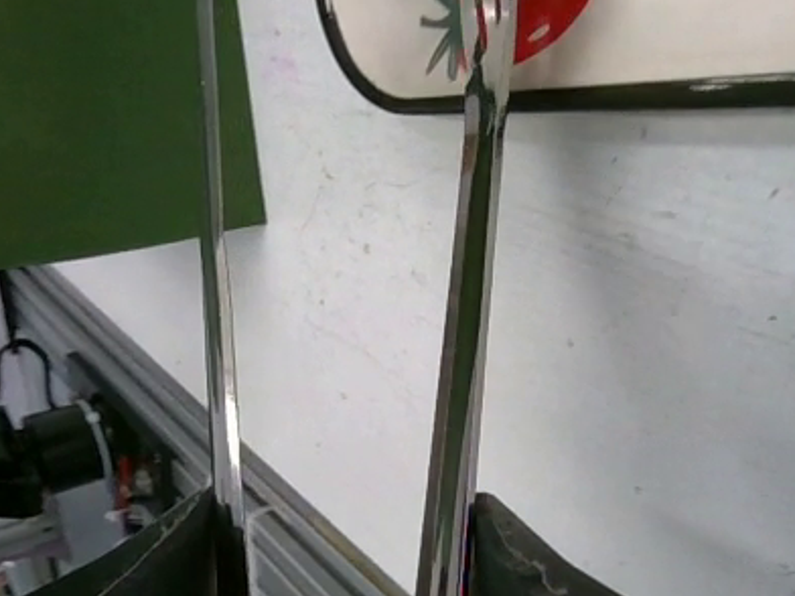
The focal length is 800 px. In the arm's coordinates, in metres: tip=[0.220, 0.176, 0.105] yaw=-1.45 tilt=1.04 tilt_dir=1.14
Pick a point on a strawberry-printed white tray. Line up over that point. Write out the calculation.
Strawberry-printed white tray: at (643, 11)
Spot straight below the gripper: (661, 399)
Offset right in the image: about -0.016 m
Offset up in the image: about 0.088 m
Image right, in the arm's axes = (cos(yaw), sin(yaw)) = (cos(-1.45), sin(-1.45)) = (0.121, -0.993)
Image up, in the arm's axes = (-sin(yaw), cos(yaw)) = (0.993, 0.121)
Move = offset right * image right + offset up * image up = -0.016 * (0.121, -0.993) + 0.088 * (0.993, 0.121) = (0.085, 0.027) m
Goal = tip + move = (0.220, 0.176) + (0.085, 0.027) = (0.305, 0.203) m
Distance to move = sqrt(0.085^2 + 0.027^2) = 0.089 m
Lined up already (within 0.02 m)? 0.089 >= 0.02, so no
